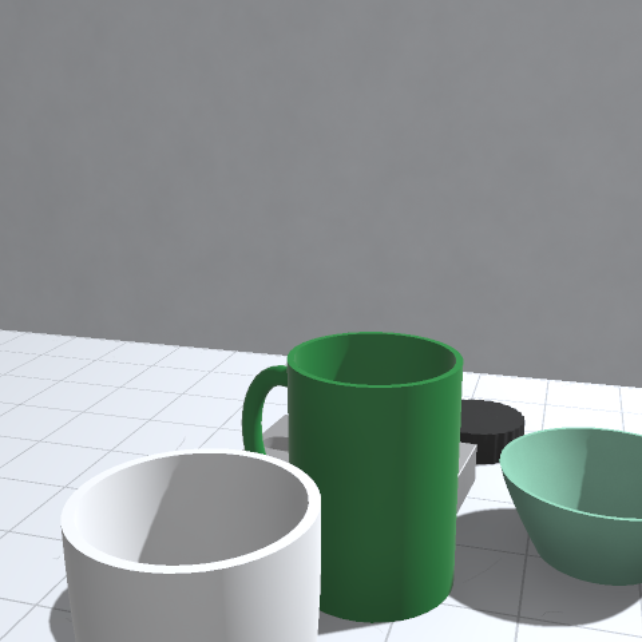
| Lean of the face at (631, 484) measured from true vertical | 25° |
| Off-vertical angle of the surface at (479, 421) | 90° |
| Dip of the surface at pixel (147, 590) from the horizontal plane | 90° |
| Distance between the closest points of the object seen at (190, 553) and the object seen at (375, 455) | 1.8 cm |
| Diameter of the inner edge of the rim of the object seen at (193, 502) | 7.9 cm |
